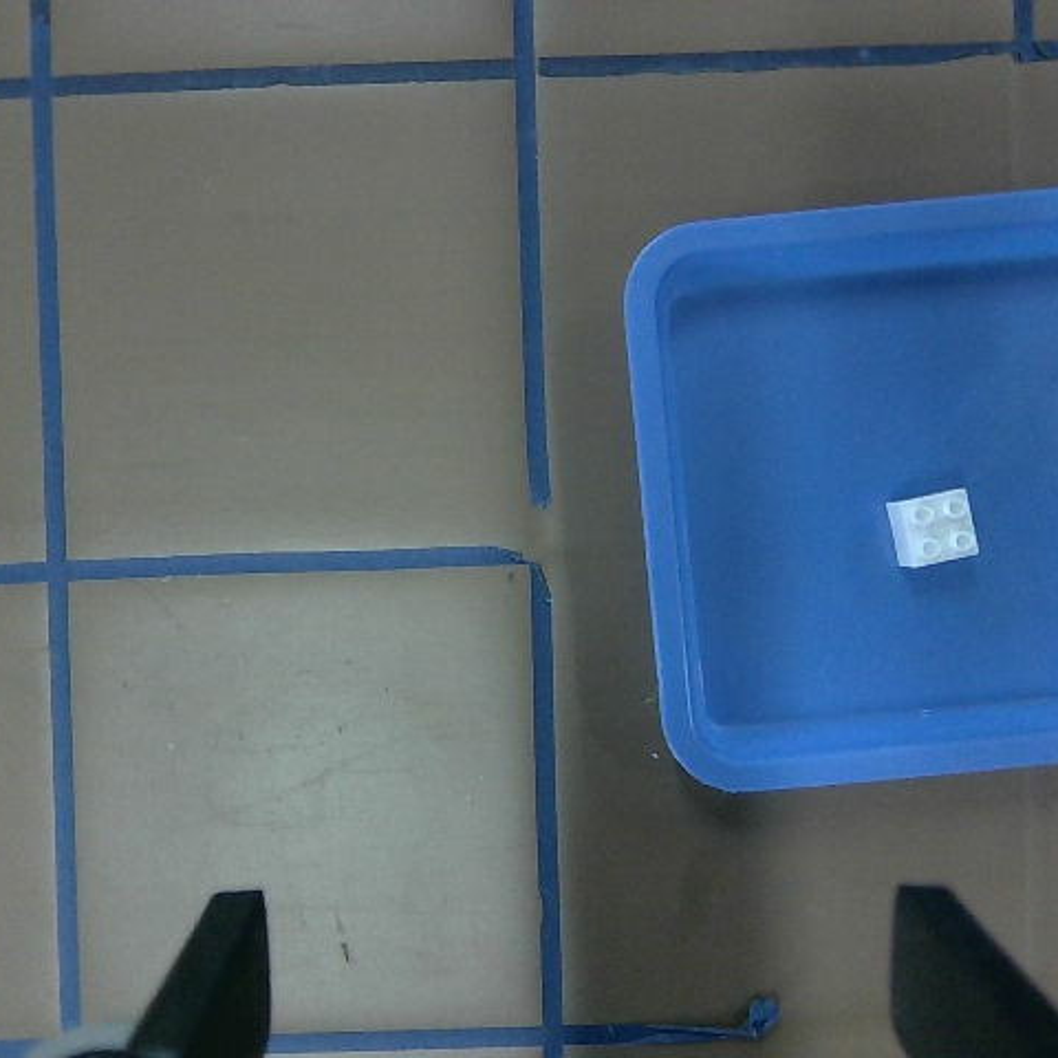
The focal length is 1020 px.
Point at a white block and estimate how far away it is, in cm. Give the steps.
Location: (933, 530)
Edges: (894, 537), (970, 521)
Size in pixels = √((970 - 894)² + (537 - 521)²) = 78 px
Real size ≈ 3.5 cm
Distance from the camera = focal length · real size / size in pixels = 1020 · 3.5 / 78 = 45.8 cm
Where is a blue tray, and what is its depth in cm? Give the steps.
Location: (1001, 347)
Edges: (911, 204), (961, 771)
Size in pixels = √((961 - 911)² + (771 - 204)²) = 569 px
Real size ≈ 26.3 cm
Distance from the camera = focal length · real size / size in pixels = 1020 · 26.3 / 569 = 47.1 cm
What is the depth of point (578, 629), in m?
0.510
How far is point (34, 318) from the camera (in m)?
0.513
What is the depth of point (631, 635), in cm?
50.9
